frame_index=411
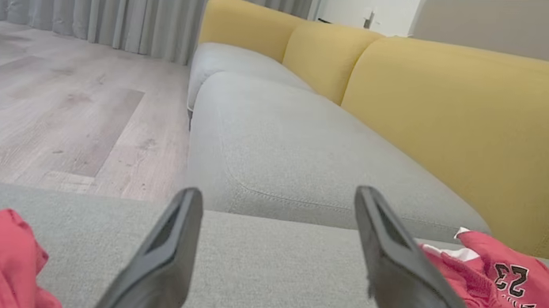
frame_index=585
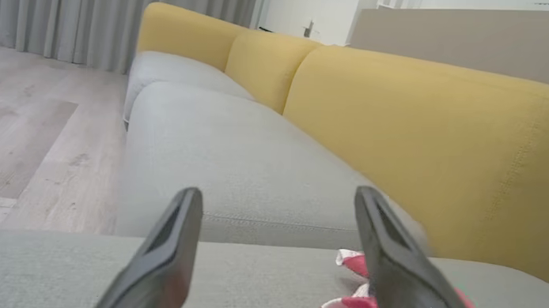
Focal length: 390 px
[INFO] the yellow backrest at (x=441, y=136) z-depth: 0.86 m
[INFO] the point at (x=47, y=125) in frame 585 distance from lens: 1.67 m
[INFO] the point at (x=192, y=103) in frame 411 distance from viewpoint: 1.84 m
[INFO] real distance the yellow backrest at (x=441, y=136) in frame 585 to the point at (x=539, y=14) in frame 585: 0.52 m
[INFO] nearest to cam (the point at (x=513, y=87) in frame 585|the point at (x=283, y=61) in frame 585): the point at (x=513, y=87) in frame 585
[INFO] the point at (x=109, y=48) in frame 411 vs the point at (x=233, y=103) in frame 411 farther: the point at (x=109, y=48) in frame 411
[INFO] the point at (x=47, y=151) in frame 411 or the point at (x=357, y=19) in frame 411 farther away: the point at (x=357, y=19) in frame 411
